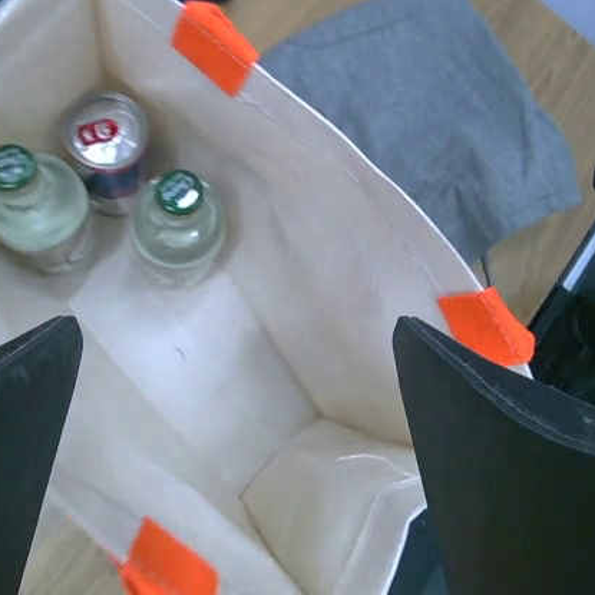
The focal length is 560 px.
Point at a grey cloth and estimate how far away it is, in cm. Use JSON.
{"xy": [406, 70], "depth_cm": 51.2}
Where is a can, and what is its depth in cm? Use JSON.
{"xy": [106, 125], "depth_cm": 35.3}
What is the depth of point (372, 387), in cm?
36.5
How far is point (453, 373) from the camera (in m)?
0.105
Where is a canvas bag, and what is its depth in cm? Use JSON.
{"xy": [237, 419], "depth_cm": 45.7}
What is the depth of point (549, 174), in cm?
47.1
